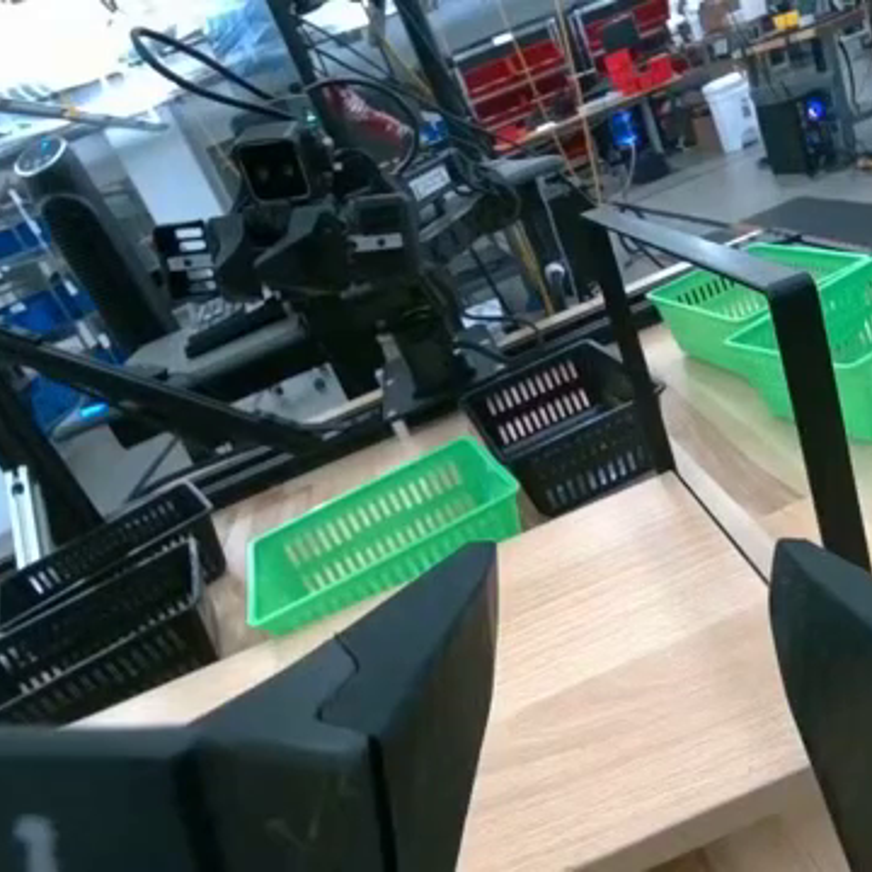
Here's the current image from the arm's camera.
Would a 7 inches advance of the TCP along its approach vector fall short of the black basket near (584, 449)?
Yes.
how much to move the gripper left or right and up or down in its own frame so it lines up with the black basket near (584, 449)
Right by 0.3 inches and down by 4.9 inches.
